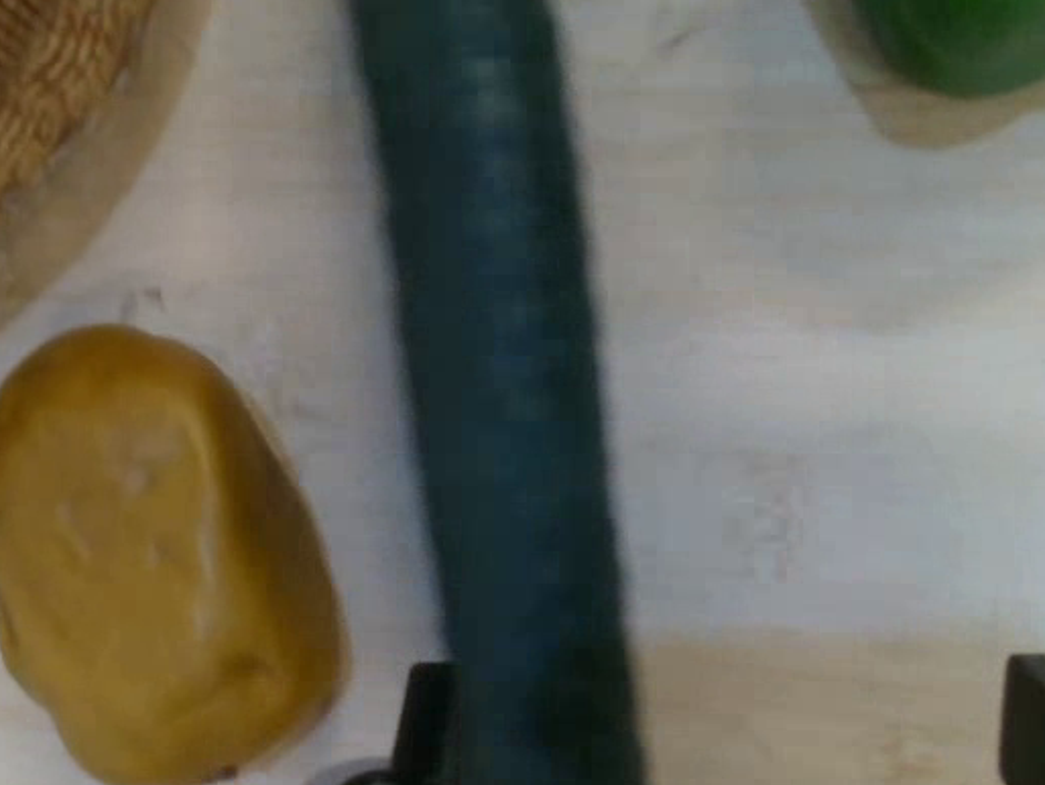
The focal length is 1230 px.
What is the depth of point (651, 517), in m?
0.240
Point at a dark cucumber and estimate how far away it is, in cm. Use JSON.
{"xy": [460, 70], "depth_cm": 25.1}
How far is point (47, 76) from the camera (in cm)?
23.8
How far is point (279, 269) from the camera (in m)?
0.267
